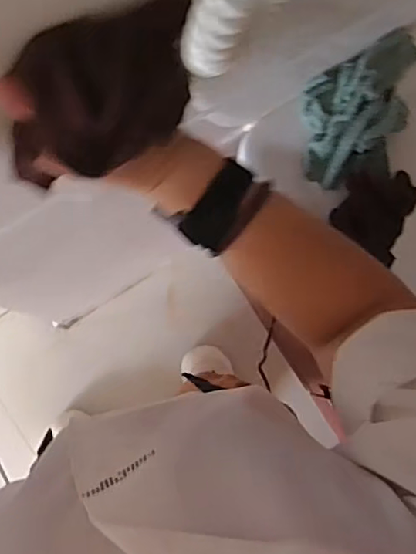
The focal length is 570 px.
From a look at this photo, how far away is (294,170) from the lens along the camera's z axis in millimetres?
690

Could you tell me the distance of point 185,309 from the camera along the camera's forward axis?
58.56 inches

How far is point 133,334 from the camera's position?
146.8 cm

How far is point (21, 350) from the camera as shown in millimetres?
1412

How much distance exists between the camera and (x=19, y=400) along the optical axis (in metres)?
1.42

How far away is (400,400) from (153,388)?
1.23 metres

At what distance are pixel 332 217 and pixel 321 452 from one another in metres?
0.42

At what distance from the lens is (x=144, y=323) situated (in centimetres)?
147.1

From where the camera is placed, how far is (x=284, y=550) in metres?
0.23

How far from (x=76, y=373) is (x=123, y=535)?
124.0cm

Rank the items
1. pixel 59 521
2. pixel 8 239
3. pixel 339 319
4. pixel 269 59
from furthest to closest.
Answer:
pixel 8 239 → pixel 269 59 → pixel 339 319 → pixel 59 521

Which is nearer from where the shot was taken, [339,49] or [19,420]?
[339,49]

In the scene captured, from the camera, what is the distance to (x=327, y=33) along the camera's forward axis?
64.2 centimetres

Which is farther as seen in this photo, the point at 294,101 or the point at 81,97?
the point at 294,101

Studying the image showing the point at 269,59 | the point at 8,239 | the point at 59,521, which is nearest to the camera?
the point at 59,521

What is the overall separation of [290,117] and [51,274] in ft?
2.88

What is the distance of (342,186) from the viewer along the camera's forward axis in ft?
2.27

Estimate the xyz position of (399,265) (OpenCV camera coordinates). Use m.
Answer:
(0.299, -0.017, 0.881)

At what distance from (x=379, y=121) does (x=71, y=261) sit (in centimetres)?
91.8

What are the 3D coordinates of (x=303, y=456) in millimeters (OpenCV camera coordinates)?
(50, 95, 295)

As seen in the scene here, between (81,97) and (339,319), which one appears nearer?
(81,97)

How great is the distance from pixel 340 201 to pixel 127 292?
33.76 inches

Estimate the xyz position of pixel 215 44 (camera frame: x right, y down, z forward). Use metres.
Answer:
(0.004, -0.107, 0.267)
